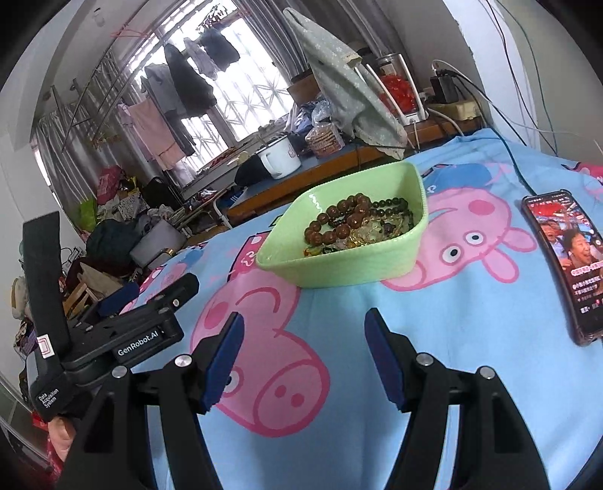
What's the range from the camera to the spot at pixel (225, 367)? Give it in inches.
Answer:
Roughly 3.5 in
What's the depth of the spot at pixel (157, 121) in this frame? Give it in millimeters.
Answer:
Roughly 1341 mm
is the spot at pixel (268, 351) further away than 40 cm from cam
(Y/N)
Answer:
N
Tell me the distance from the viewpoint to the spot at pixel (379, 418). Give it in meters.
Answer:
Roughly 0.112 m
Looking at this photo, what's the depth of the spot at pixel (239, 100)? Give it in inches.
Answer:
Roughly 66.6 in
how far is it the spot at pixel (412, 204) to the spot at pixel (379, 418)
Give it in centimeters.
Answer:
Roughly 22.1 cm
